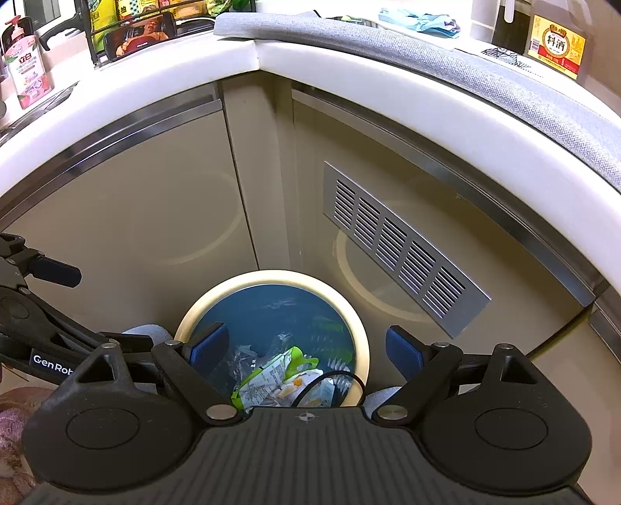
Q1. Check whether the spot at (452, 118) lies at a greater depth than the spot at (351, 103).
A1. no

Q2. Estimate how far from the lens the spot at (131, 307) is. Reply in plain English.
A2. Approximately 421 mm.

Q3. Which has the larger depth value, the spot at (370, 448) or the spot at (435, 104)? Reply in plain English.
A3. The spot at (435, 104) is the farther one.

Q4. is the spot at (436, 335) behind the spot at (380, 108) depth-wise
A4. yes

